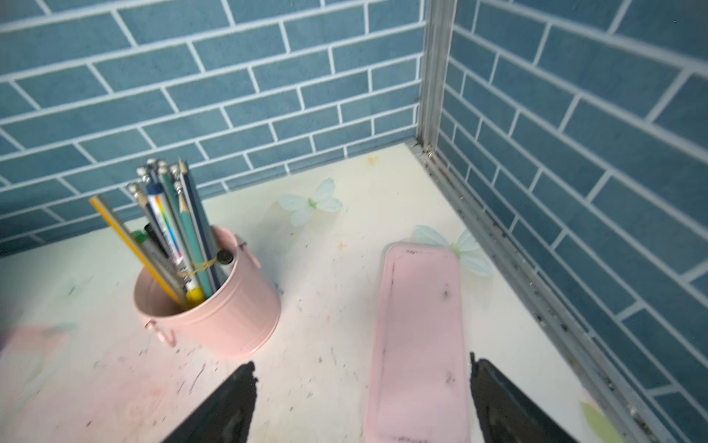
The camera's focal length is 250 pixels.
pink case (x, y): 417,326
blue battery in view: no
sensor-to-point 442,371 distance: 0.237 m
